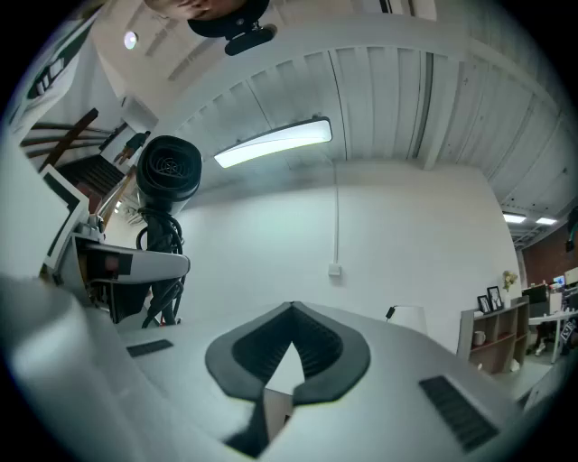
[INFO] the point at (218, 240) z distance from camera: 1.56 metres
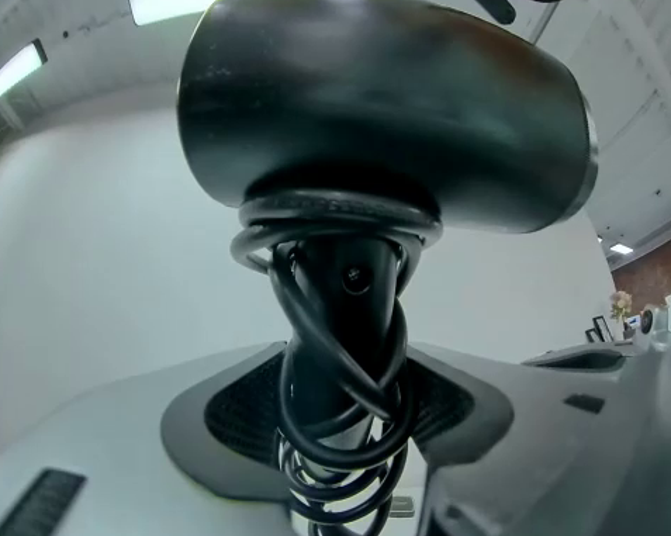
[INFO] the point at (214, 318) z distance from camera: 0.53 metres
